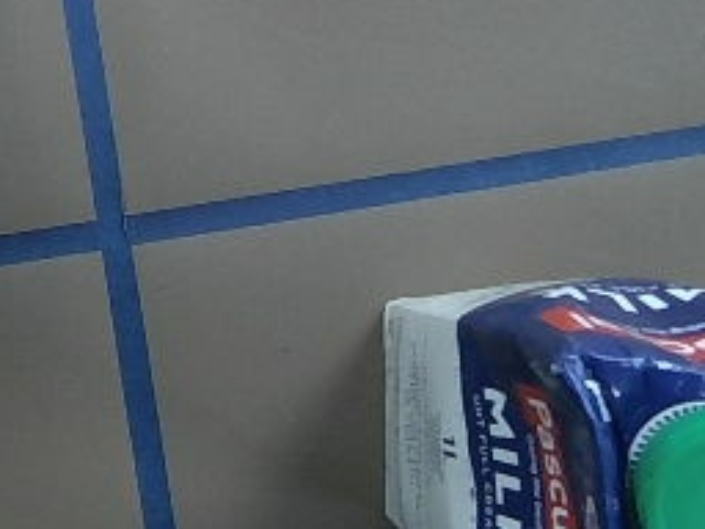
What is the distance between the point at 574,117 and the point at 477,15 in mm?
46

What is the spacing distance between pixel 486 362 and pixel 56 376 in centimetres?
16.5

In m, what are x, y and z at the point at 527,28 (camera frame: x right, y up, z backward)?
(0.057, 0.077, -0.419)

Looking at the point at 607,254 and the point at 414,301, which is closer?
the point at 414,301

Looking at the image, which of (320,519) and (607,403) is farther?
(320,519)

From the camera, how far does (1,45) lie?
1.305 feet

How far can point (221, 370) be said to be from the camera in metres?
0.409

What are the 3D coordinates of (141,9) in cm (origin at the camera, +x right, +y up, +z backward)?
(-6.7, 8.1, -40.3)

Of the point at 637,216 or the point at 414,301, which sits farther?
the point at 637,216

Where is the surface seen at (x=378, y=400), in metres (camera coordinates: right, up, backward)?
(0.008, -0.044, -0.416)

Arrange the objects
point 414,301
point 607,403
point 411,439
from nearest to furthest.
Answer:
point 607,403, point 411,439, point 414,301

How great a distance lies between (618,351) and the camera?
9.41 inches

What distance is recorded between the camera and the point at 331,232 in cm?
41.2

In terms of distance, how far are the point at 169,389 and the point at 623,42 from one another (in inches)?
7.32

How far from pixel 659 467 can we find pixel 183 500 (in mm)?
212

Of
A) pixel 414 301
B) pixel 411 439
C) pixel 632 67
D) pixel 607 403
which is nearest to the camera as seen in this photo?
pixel 607 403

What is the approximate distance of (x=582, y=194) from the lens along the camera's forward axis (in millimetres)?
422

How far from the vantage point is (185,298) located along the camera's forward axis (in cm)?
40.7

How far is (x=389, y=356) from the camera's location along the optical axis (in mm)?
408

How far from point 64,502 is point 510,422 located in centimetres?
17.4

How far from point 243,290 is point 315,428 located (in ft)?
0.163

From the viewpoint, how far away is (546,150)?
42.1 centimetres

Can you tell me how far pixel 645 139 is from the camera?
0.424 meters
